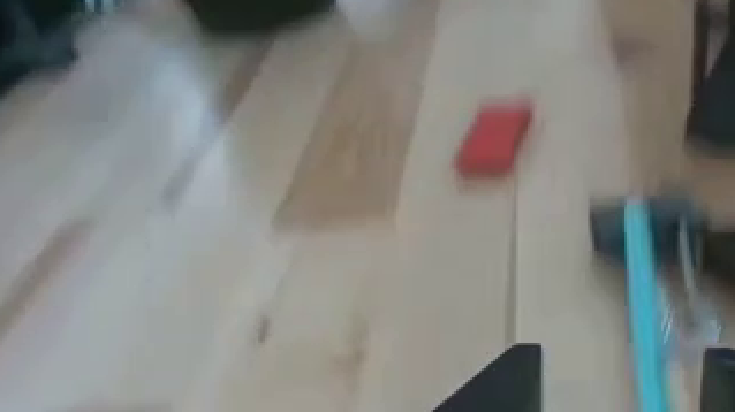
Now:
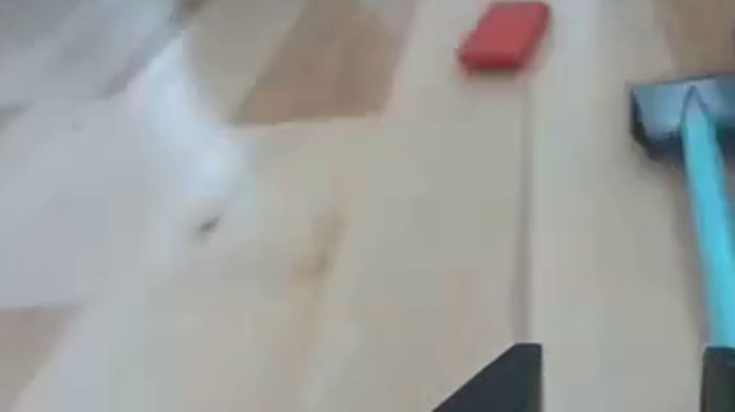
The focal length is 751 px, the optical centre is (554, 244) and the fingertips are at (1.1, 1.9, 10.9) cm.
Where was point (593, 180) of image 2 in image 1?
[564, 286]
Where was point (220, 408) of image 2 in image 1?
out of view
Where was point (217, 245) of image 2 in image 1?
[271, 347]
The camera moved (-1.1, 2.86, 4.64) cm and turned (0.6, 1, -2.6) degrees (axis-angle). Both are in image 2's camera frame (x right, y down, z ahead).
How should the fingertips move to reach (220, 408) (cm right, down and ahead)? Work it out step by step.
In image 1: out of view, so can't triangulate
Depth ≈ 13.3 cm
Right of the camera = (x − centre x) × depth ÷ focal length = (220 − 554) × 13.3 ÷ 751 = -5.9 cm
Down from the camera = (y − centre y) × depth ÷ focal length = (408 − 244) × 13.3 ÷ 751 = 2.9 cm
Offset = (right, down, depth) − fingertips = (-5.9, 2.9, 13.3) − (1.1, 1.9, 10.9) = (-7.0, 1.0, 2.4) cm
Would the fingertips close on that exact spot? no
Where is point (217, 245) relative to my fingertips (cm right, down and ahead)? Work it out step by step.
In image 1: (271, 347)
Lens distortion: small
Without the rotation = (271, 347) rotated by (-0.6, -1, 2.6) degrees = (251, 342)
Disparity in y = 342 − 245 = 97 px
Pixels from centre = 342 − 244 = 98 px
Depth = (focal length × move down − pixels from centre × move ahead) ÷ disparity = (751 × 2.86 − 98 × 4.64) ÷ 97 = (2147.86 − 454.72) ÷ 97 = 1693.14 ÷ 97 = 17.5 cm
Right of the camera = (x − centre x) × depth ÷ focal length = (217 − 554) × 17.5 ÷ 751 = -7.9 cm
Down from the camera = (y − centre y) × depth ÷ focal length = (245 − 244) × 17.5 ÷ 751 = 0.0 cm
Offset = (right, down, depth) − fingertips = (-7.9, 0.0, 17.5) − (1.1, 1.9, 10.9) = (-9.0, -1.9, 6.6) cm
Would the fingertips close on that exact spot? no
